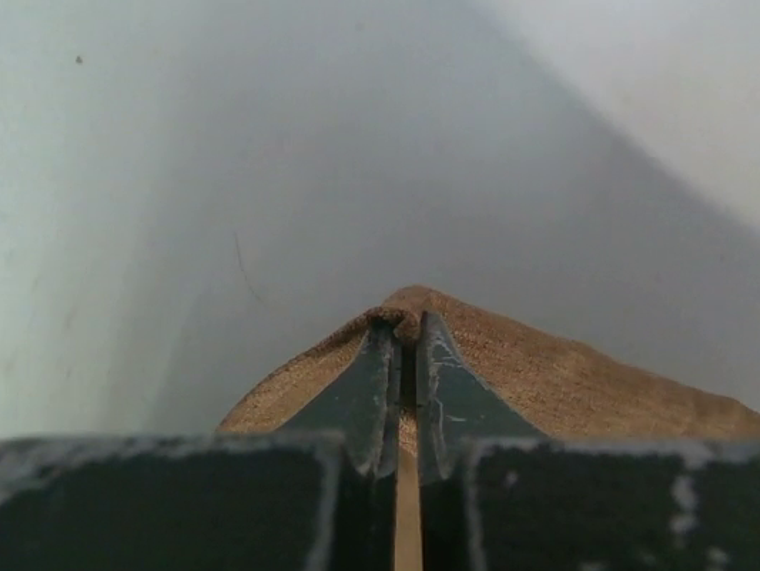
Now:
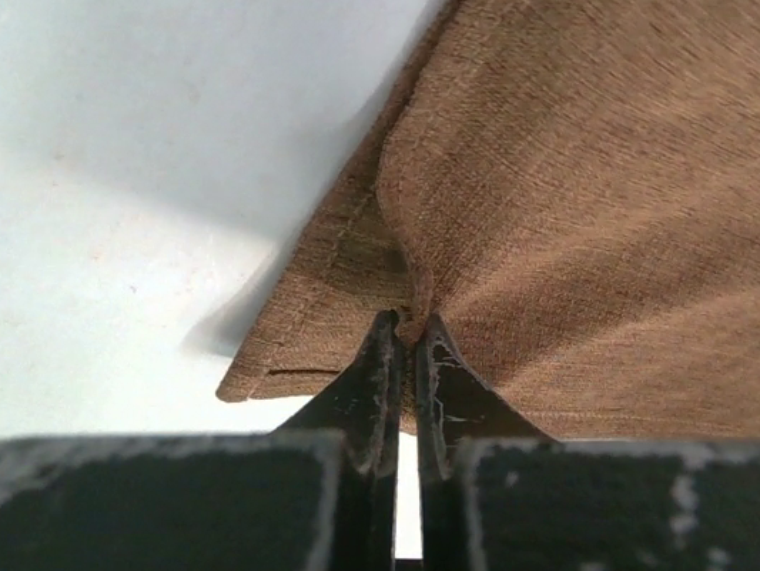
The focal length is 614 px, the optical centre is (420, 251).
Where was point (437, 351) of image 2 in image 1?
on the gripper
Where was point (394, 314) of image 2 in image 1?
on the gripper
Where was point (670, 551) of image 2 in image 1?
on the gripper
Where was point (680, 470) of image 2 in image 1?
on the gripper
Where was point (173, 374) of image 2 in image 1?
out of view
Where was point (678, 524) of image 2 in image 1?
on the gripper
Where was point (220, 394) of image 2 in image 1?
out of view
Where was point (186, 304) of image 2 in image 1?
out of view
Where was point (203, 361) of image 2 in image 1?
out of view
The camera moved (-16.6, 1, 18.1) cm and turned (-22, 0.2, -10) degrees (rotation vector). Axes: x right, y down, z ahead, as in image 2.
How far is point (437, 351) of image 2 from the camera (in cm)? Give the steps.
Same point in image 1: it moves with the camera, so can't triangulate
Estimated depth ≈ 11.1 cm
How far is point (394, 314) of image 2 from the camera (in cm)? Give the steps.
Same point in image 1: it moves with the camera, so can't triangulate
Estimated depth ≈ 13.6 cm
